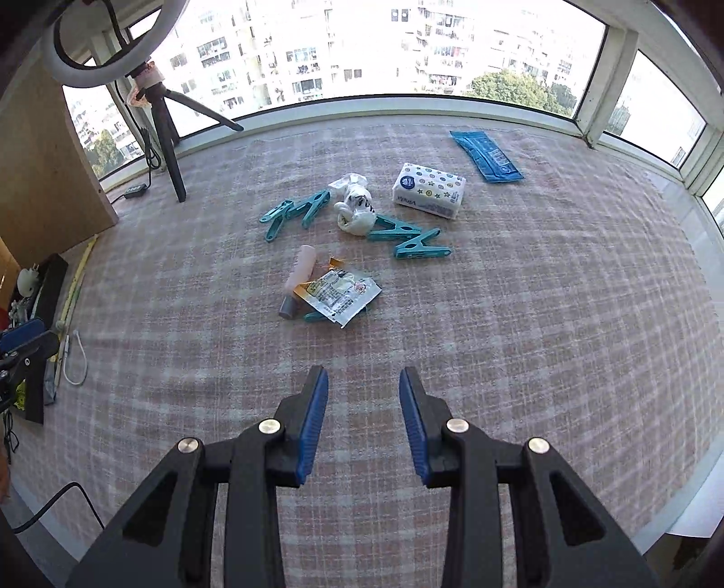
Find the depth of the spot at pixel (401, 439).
Around 203 millimetres
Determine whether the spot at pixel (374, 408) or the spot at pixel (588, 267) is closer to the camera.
The spot at pixel (374, 408)
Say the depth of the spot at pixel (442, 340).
Around 237 millimetres
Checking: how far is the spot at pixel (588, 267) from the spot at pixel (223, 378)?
Around 426 millimetres
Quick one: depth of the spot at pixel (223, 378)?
Around 228 millimetres
